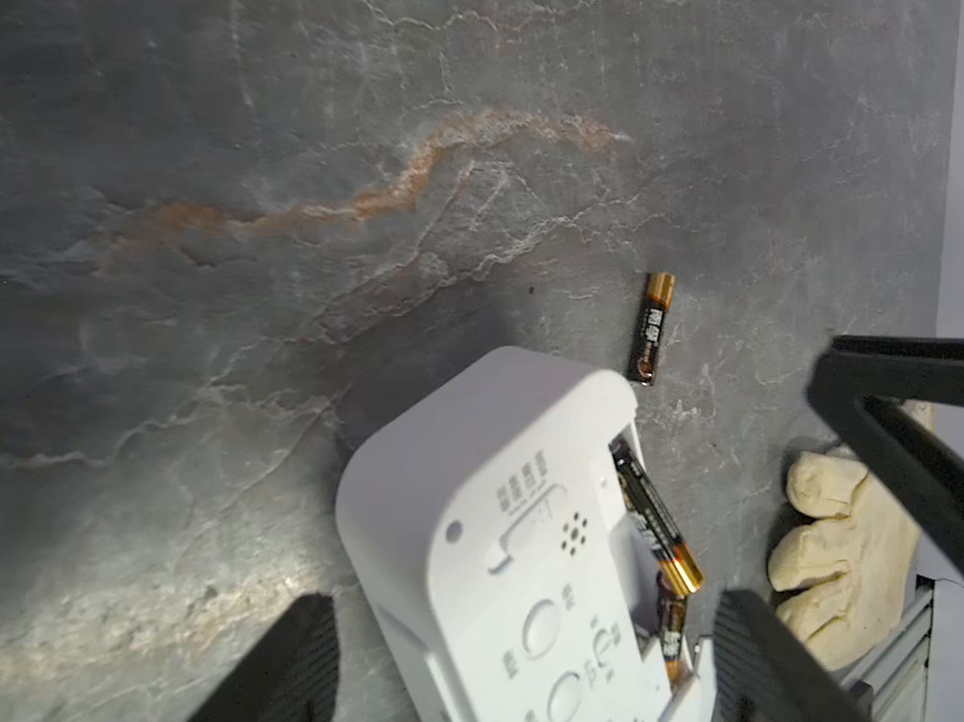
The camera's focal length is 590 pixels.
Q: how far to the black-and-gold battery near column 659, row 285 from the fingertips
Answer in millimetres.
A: approx 161 mm
